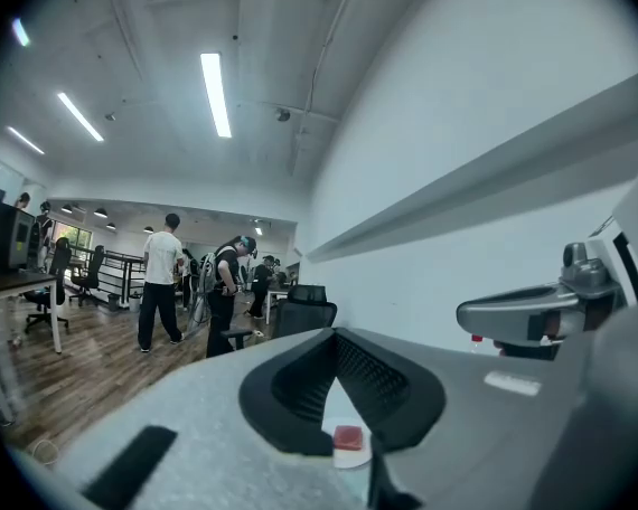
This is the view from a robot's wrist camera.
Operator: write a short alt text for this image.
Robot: fisheye gripper view of a small red block, with people and office chairs in a white-walled room.
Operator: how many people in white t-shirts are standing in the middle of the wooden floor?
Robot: there's one person in a white t-shirt standing there.
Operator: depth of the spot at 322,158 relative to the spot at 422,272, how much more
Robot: Approximately 1.91 m.
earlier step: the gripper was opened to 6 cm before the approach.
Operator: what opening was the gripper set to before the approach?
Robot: 6 cm
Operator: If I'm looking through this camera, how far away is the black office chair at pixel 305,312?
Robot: Approximately 1.34 m.
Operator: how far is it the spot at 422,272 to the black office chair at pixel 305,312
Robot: Approximately 0.95 m.
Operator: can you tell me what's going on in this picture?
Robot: it's a wide-angle view from a gripper holding or hovering near a small red block, with people standing around a bright office-like room with wood floors and desk chairs behind it.
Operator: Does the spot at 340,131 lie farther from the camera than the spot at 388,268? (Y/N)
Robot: Y.
